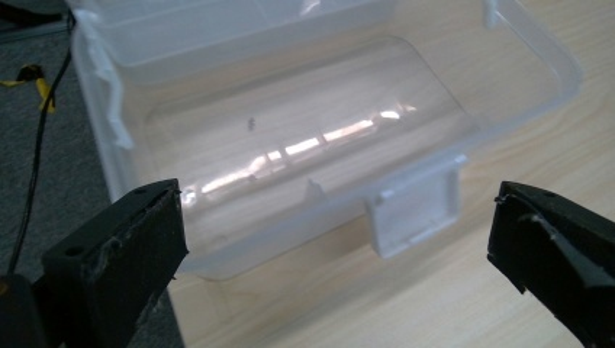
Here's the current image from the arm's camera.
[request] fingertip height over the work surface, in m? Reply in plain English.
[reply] I'd estimate 0.157 m.
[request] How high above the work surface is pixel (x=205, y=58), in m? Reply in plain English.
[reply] Its height is 0.000 m.
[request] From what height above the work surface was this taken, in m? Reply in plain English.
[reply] The camera is at 0.262 m.
